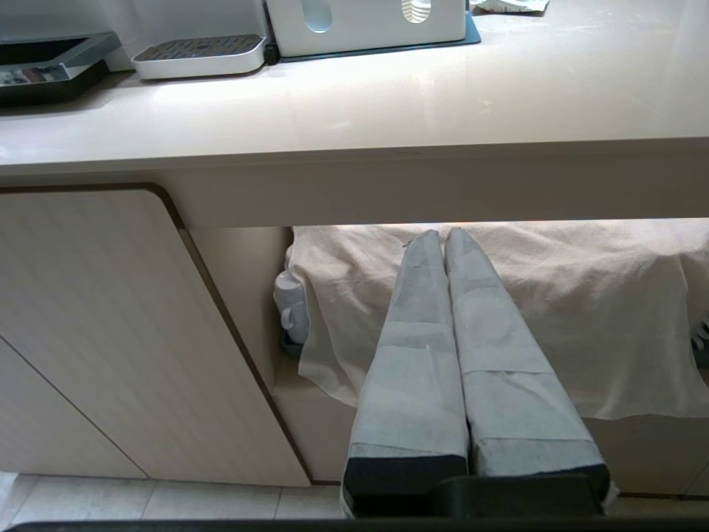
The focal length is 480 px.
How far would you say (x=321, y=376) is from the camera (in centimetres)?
86.4

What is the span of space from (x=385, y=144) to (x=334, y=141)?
0.186 feet

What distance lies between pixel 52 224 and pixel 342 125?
1.262ft

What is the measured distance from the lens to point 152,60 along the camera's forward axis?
71.1cm

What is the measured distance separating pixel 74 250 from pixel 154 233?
0.13 meters

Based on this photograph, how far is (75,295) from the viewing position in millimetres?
724

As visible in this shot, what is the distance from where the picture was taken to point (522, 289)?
29.36 inches

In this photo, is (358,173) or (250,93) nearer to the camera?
(358,173)

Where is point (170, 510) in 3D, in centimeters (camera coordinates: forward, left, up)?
(116.7, 43.0, -57.8)

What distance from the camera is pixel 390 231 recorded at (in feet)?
2.69

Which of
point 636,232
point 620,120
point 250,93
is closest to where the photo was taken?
point 620,120

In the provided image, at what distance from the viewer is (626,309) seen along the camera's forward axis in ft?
2.33

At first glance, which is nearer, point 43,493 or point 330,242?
point 330,242

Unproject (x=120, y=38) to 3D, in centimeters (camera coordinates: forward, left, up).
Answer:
(73.3, 33.8, 33.0)

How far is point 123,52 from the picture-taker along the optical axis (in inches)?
29.23

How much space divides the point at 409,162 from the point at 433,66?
0.22 meters

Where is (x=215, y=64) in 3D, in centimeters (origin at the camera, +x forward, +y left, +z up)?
(69.3, 19.2, 28.2)

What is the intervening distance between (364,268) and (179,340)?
1.019 feet

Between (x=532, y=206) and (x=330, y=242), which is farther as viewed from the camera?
(x=330, y=242)

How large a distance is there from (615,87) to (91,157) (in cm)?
59.4

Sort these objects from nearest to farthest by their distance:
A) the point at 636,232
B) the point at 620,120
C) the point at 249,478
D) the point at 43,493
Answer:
the point at 620,120
the point at 636,232
the point at 249,478
the point at 43,493

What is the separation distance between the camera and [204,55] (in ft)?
2.28

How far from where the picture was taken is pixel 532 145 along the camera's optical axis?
45.5 centimetres
